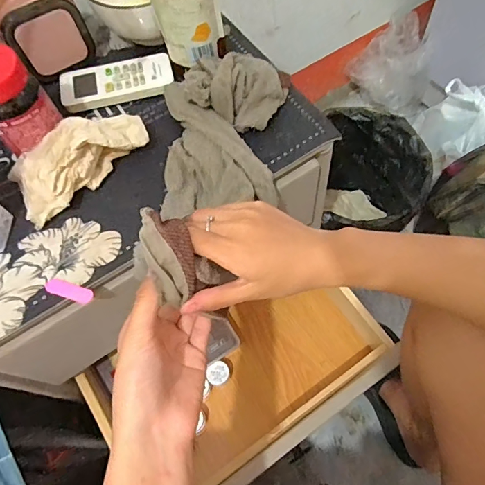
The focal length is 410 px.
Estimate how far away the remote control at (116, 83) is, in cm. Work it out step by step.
Opposite edges: (60, 96), (173, 72)
True size parallel to the image plane ≈ 13.8 cm
Apparent size = √((173 - 60)² + (96 - 72)²) = 116 px
Depth = focal length · true size / apparent size = 410 · 13.8 / 116 = 48.8 cm
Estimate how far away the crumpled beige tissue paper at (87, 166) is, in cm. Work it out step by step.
Opposite edges: (26, 218), (141, 119)
True size parallel to the image plane ≈ 15.9 cm
Apparent size = √((141 - 26)² + (218 - 119)²) = 152 px
Depth = focal length · true size / apparent size = 410 · 15.9 / 152 = 42.9 cm
